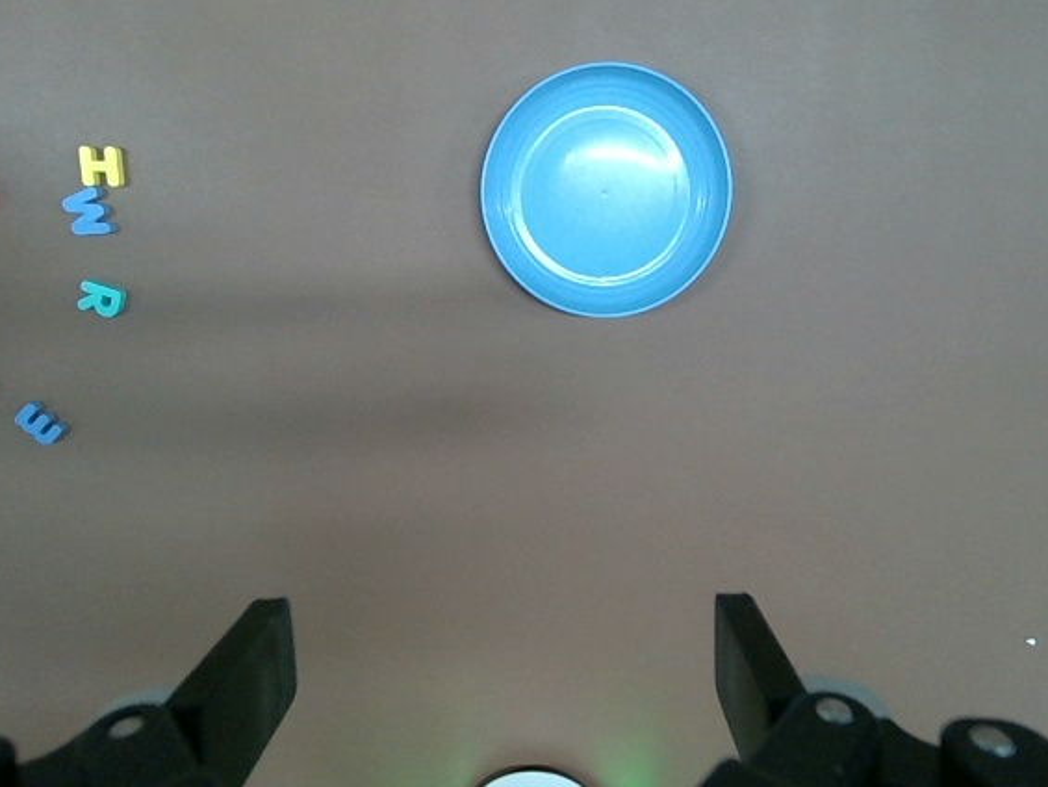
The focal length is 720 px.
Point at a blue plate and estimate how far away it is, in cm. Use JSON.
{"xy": [605, 184], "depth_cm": 58.0}
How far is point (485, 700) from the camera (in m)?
0.687
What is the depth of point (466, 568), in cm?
65.8
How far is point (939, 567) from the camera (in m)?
0.658
